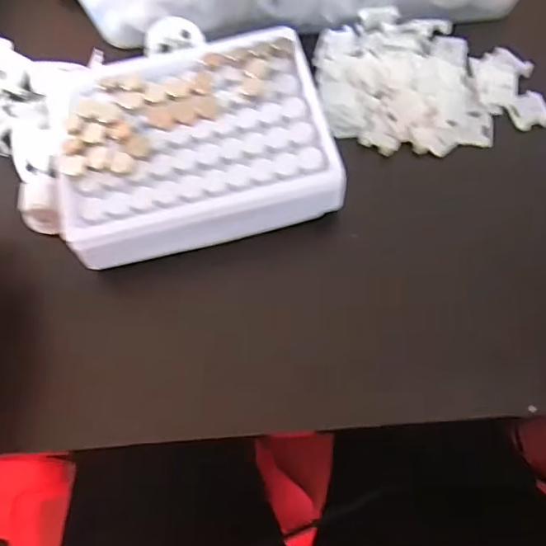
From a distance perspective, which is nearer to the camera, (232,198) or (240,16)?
(232,198)

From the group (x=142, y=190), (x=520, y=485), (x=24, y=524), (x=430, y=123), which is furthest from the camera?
(x=24, y=524)

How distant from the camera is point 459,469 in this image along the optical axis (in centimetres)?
48.6

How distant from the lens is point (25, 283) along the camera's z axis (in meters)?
0.311

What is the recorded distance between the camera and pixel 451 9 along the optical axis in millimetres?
323

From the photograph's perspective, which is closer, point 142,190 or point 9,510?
point 142,190

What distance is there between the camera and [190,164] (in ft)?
0.859

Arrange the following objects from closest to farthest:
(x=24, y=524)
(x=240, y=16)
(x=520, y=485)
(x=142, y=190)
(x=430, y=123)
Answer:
(x=142, y=190)
(x=430, y=123)
(x=240, y=16)
(x=520, y=485)
(x=24, y=524)

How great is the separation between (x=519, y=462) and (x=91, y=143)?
425mm

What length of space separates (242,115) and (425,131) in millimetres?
98

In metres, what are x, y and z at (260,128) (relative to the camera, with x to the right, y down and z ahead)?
(-0.006, -0.071, 0.267)

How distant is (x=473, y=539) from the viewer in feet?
1.520

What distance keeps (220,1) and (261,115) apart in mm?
90

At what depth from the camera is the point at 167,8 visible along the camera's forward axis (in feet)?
1.008

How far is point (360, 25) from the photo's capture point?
1.053ft

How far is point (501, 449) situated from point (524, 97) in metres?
0.310

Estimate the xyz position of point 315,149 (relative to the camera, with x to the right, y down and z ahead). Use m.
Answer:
(0.020, -0.058, 0.260)

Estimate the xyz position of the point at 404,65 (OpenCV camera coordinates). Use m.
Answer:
(0.073, -0.115, 0.305)

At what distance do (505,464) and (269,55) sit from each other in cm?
39.1

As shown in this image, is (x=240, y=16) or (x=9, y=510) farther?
(x=9, y=510)

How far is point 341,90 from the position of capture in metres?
0.300

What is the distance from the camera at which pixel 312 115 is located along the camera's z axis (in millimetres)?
270

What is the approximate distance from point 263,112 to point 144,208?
0.075m
